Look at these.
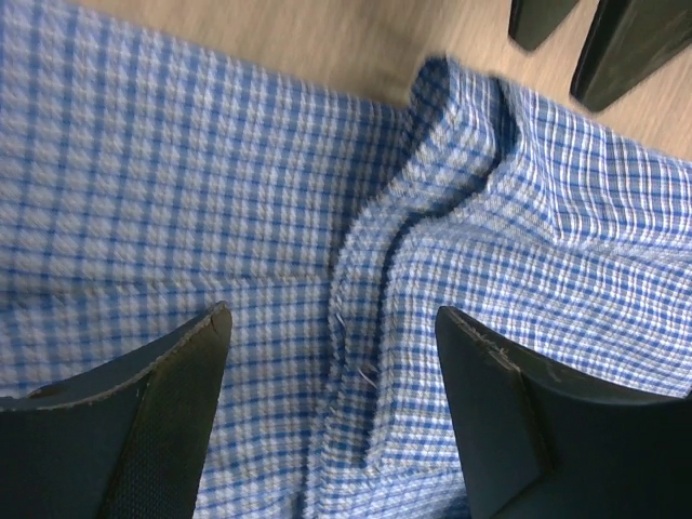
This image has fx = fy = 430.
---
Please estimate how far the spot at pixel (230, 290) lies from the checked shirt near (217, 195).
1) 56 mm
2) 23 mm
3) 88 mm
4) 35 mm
4

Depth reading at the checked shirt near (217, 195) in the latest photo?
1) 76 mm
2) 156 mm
2

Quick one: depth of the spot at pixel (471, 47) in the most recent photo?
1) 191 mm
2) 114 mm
1

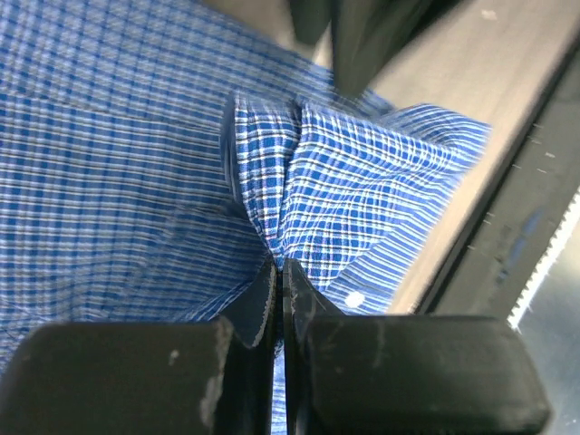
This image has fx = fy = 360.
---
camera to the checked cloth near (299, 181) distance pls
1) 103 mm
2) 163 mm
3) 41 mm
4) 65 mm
2

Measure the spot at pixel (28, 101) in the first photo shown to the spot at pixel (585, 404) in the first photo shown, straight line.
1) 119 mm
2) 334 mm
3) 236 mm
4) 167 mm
4

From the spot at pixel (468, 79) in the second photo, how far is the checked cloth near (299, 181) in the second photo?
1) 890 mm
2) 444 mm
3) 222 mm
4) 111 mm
3

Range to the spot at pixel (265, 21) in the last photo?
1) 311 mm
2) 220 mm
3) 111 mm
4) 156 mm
2

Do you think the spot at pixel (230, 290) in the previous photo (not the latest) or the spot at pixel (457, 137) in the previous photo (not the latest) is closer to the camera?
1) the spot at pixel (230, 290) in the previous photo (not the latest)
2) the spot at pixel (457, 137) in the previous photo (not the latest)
2

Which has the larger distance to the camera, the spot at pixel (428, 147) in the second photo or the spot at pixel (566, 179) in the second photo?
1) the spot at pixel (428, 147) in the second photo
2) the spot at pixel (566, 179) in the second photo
2

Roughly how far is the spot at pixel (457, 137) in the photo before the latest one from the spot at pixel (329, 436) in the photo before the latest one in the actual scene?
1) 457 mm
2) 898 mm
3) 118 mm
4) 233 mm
3

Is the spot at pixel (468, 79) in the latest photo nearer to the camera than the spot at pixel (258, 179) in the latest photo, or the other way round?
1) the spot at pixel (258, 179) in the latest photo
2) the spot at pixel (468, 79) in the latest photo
1

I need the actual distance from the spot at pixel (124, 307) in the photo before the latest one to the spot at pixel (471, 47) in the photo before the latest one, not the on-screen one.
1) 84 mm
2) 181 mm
2

